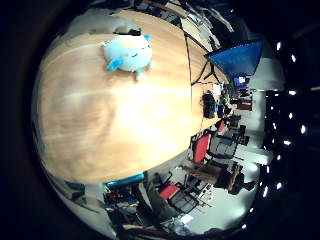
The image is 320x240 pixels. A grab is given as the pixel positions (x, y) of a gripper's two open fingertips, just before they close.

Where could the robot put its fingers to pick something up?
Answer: [[198, 75], [202, 85]]

